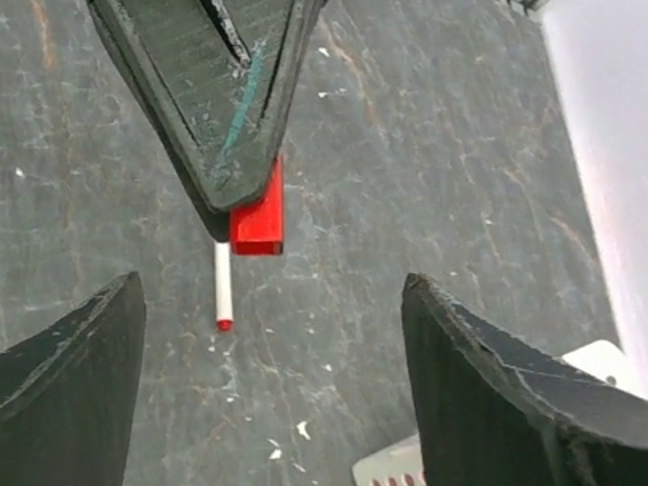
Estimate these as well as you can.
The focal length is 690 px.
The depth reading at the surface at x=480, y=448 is 0.09 metres.
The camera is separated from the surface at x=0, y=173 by 0.38 metres.
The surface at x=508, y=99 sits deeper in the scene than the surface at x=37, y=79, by 0.30 metres.
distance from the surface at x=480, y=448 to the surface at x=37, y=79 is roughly 0.40 metres
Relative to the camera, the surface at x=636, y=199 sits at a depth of 0.70 metres.
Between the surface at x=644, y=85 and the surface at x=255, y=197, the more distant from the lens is the surface at x=644, y=85.
